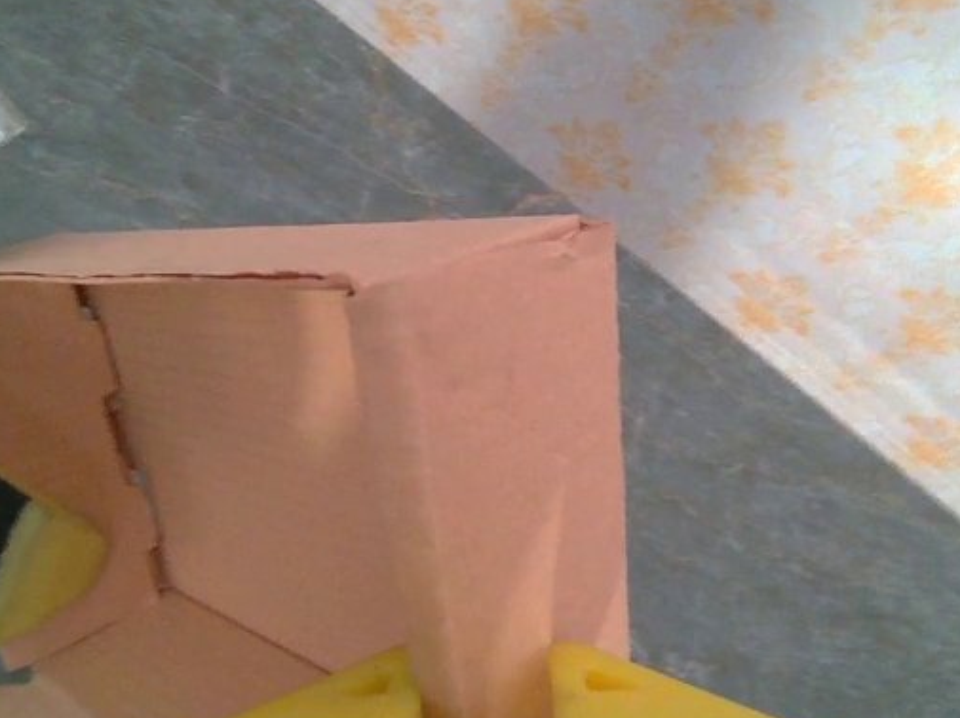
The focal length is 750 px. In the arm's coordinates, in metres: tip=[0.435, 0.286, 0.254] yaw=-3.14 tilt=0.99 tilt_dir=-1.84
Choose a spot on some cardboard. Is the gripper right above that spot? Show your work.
Cardboard: pixel (335, 441)
Where the gripper would land: (491, 677)
Gap right in the picture ≈ -0.015 m
Gap up in the picture ≈ 0.049 m
Picture right, in the arm's axes = (cos(yaw), sin(yaw)) = (cos(-3.14), sin(-3.14)) = (-1.000, -0.002)
Picture up, in the arm's axes = (-sin(yaw), cos(yaw)) = (0.002, -1.000)
Move = gap right · picture right + gap up · picture up = -0.015 · (-1.000, -0.002) + 0.049 · (0.002, -1.000) = (0.015, -0.049) m
Goal = tip + move = (0.435, 0.286) + (0.015, -0.049) = (0.450, 0.237) m
Length of the move = √(0.015² + (-0.049)²) = 0.051 m
Lined up (within 0.02 m)? 0.051 ≥ 0.02, so no
